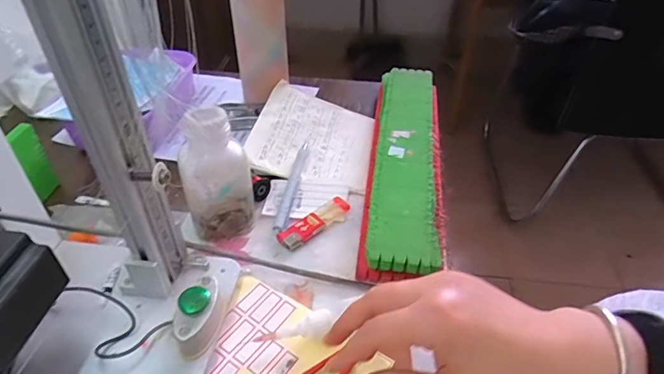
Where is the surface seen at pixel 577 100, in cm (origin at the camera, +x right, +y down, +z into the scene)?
(61.4, -21.6, 114.6)

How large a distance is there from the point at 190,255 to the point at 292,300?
0.102 meters

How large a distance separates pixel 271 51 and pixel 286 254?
26.2 cm

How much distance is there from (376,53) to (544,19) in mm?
999

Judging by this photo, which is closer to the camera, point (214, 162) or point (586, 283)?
point (214, 162)

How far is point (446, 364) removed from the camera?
0.888 ft

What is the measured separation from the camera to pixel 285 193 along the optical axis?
49.7 cm

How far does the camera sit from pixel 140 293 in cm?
37.8

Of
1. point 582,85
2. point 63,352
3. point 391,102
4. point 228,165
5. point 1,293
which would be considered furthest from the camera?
point 582,85

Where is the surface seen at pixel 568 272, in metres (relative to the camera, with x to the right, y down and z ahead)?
(0.679, 0.246, 1.316)

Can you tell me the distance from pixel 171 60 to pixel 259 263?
347mm

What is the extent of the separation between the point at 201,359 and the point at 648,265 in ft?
4.451

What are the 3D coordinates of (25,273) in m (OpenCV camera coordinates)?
(-0.191, 0.054, 0.285)

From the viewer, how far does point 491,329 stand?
26.6cm

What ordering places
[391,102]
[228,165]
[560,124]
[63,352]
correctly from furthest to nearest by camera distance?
[560,124]
[391,102]
[228,165]
[63,352]

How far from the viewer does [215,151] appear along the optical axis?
40.9cm

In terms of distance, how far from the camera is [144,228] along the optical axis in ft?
1.100

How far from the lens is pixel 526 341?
0.268 meters

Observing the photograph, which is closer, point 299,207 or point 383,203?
point 383,203

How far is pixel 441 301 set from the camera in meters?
0.269

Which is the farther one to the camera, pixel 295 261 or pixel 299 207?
pixel 299 207

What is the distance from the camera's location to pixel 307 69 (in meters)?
2.098

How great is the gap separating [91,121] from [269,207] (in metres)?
0.234
